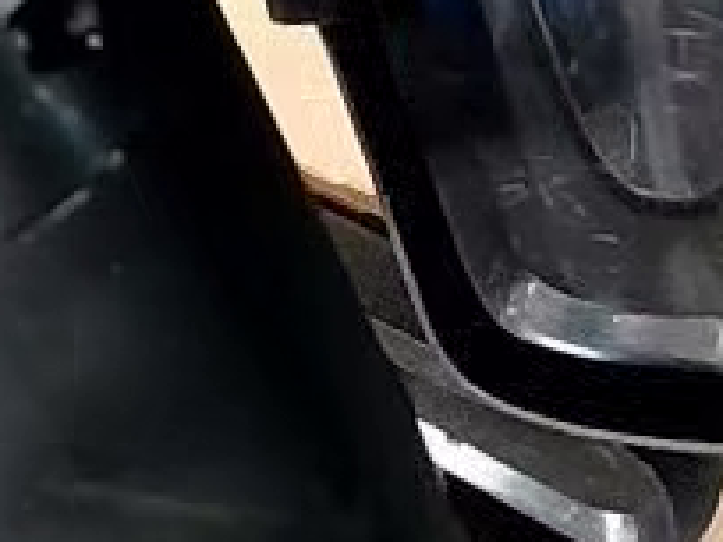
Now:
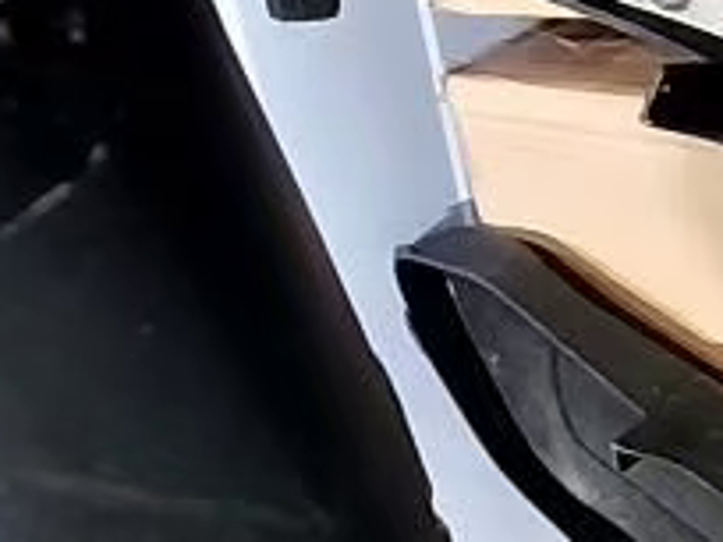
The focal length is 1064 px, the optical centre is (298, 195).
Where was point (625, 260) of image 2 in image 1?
hidden
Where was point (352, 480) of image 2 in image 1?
on the gripper
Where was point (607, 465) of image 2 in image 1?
hidden
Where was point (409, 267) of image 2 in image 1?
hidden
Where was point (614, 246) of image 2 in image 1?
hidden
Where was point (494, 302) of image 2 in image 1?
hidden
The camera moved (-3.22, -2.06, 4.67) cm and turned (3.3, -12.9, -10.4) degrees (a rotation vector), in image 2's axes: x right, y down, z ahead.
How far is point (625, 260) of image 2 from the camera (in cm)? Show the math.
Match in image 1: hidden, so can't triangulate
Estimated depth ≈ 36.8 cm
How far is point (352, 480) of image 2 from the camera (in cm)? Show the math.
Match in image 1: it moves with the camera, so can't triangulate
Estimated depth ≈ 6.6 cm
